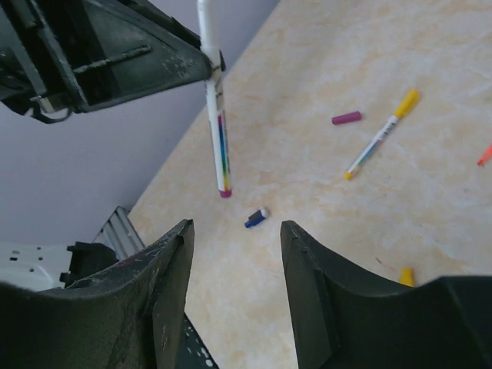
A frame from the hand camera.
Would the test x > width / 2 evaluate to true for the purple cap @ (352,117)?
Yes
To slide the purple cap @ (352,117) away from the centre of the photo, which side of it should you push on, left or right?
Left
